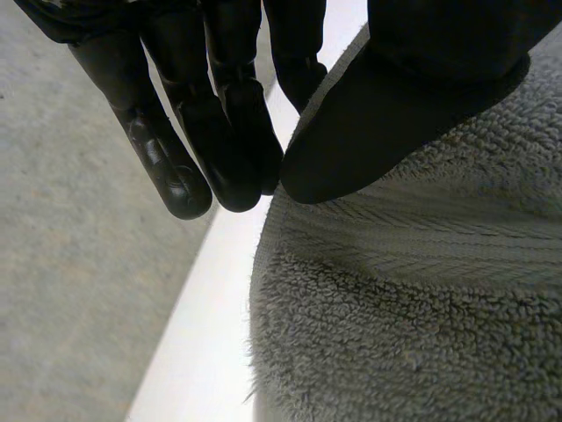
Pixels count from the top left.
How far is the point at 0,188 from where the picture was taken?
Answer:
About 43.3 cm.
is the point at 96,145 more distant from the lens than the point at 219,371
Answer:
Yes.
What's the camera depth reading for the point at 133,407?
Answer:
About 51.8 cm.
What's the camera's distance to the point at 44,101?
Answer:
About 44.9 cm.
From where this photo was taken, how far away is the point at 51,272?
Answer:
About 46.6 cm.
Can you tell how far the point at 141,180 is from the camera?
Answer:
About 51.6 cm.
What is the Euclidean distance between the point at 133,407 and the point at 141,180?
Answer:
About 34.4 cm.
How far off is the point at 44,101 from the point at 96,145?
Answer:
About 8.0 cm.
